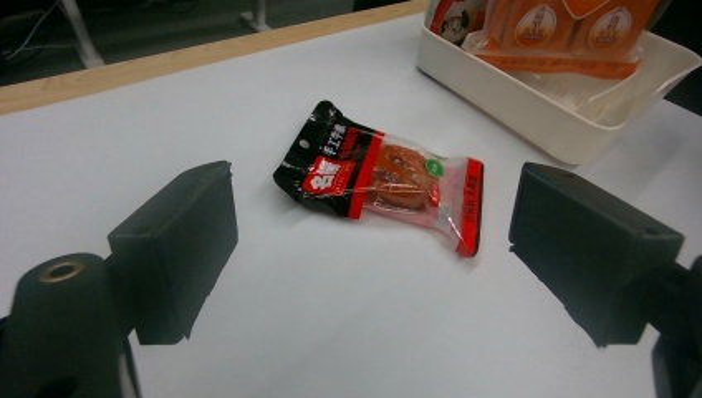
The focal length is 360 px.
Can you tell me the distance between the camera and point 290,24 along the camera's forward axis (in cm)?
188.0

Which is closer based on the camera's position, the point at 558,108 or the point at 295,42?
the point at 558,108

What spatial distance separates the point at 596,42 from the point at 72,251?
459 mm

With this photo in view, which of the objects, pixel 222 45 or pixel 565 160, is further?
pixel 222 45

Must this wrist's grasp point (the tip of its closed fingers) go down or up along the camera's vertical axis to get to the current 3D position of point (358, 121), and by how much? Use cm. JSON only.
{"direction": "up", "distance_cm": 6.9}

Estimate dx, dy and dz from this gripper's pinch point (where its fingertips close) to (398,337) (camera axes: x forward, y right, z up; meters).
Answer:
(0.102, 0.023, -0.085)

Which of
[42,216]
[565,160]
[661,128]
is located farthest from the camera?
[661,128]

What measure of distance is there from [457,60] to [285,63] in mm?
182

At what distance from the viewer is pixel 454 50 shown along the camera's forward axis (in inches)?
14.31

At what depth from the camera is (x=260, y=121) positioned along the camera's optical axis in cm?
32.1

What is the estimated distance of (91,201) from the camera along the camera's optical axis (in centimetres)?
24.0

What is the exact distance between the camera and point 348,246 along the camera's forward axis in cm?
24.7

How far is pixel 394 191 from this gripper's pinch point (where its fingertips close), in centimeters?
15.2

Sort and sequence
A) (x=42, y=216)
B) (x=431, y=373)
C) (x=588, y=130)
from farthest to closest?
(x=588, y=130)
(x=42, y=216)
(x=431, y=373)

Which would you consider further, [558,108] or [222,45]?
[222,45]

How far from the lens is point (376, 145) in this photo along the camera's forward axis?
0.296m

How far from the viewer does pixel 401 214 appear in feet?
0.862

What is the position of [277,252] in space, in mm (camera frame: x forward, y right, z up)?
(235, -48, -35)

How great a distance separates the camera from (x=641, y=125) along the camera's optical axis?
41.4 cm

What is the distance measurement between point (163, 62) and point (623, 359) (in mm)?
464

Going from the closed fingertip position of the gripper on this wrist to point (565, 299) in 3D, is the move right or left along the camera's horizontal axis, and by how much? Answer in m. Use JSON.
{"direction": "right", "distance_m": 0.045}

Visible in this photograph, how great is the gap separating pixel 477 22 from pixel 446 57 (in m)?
0.050

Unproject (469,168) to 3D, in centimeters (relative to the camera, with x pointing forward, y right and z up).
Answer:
(30.4, 10.0, 2.6)

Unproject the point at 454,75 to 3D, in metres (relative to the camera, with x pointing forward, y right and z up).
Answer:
(0.380, 0.110, 0.132)

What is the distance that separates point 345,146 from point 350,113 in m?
0.064

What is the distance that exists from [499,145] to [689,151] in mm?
230

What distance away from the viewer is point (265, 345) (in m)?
0.195
